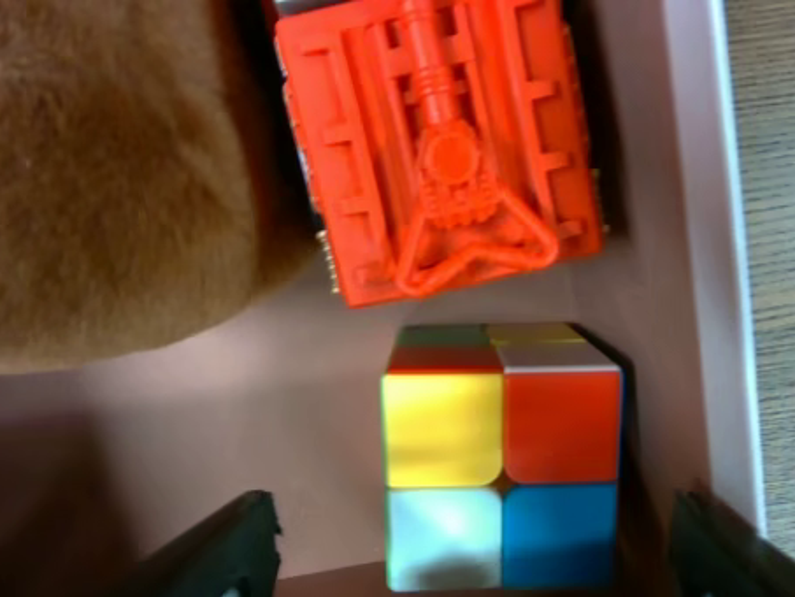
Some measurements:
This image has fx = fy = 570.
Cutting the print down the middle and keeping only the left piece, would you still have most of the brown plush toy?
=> yes
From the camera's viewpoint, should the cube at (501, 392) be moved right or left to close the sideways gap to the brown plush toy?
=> left
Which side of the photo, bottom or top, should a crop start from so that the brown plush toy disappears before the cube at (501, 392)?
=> top
